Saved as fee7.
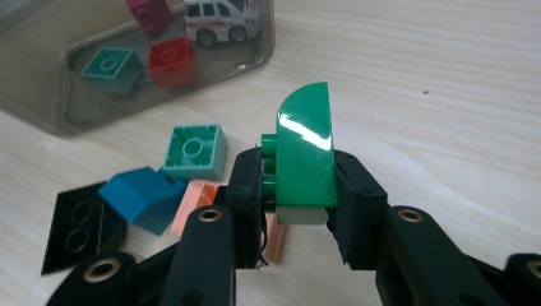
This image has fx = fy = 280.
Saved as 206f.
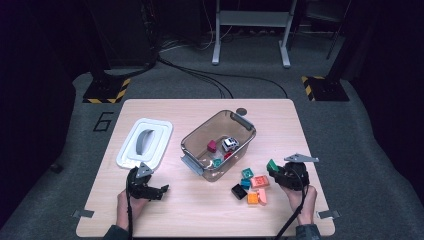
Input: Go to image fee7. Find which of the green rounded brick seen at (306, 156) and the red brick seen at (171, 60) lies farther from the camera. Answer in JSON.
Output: {"value": "red brick"}
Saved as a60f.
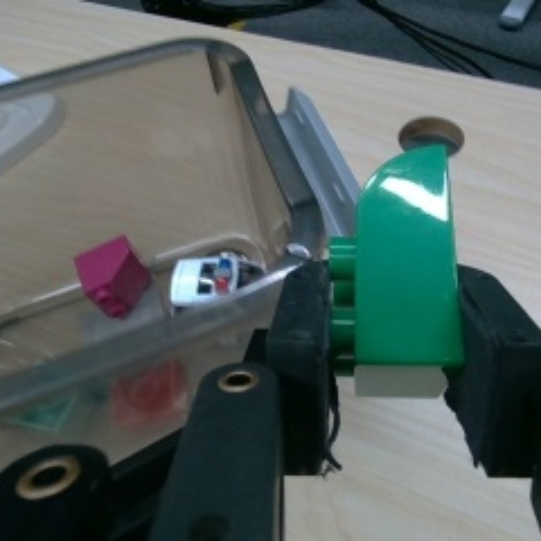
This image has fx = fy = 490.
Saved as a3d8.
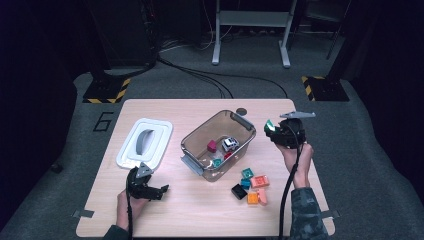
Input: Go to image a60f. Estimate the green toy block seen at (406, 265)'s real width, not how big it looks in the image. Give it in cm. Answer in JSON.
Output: {"value_cm": 2.4}
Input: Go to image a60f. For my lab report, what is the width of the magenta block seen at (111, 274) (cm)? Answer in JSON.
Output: {"value_cm": 3.5}
